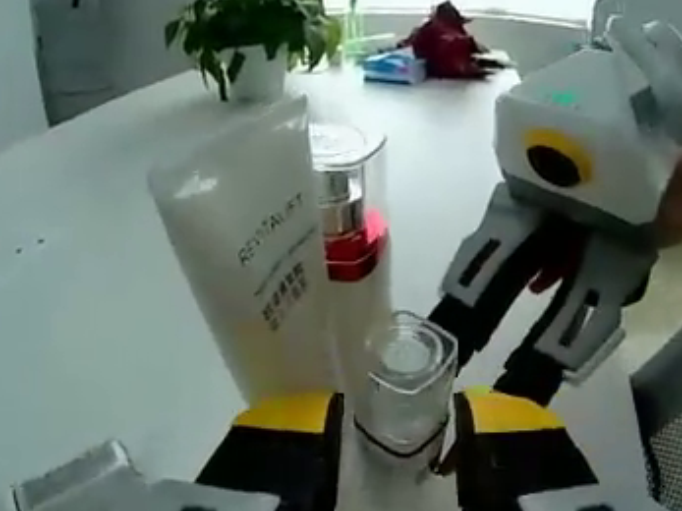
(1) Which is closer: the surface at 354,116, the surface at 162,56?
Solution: The surface at 354,116.
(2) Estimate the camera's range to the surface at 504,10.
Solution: 1.850 metres.
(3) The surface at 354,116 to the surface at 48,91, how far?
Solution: 3.431 metres.
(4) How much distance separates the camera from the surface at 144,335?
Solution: 0.297 metres.
